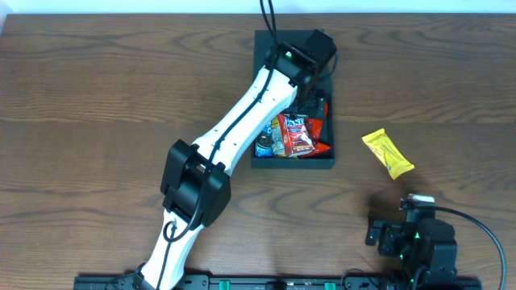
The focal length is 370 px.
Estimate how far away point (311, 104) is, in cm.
74.5
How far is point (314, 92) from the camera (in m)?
0.75
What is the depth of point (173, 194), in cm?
54.7
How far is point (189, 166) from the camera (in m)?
0.57
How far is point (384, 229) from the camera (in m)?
0.71
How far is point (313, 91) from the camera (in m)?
0.75
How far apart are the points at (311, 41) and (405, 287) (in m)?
0.48
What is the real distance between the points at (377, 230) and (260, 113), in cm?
36.7
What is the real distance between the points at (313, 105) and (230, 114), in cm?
26.4
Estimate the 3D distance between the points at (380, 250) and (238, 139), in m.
0.39
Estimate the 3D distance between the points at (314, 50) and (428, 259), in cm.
39.0
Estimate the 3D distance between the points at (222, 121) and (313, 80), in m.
0.17
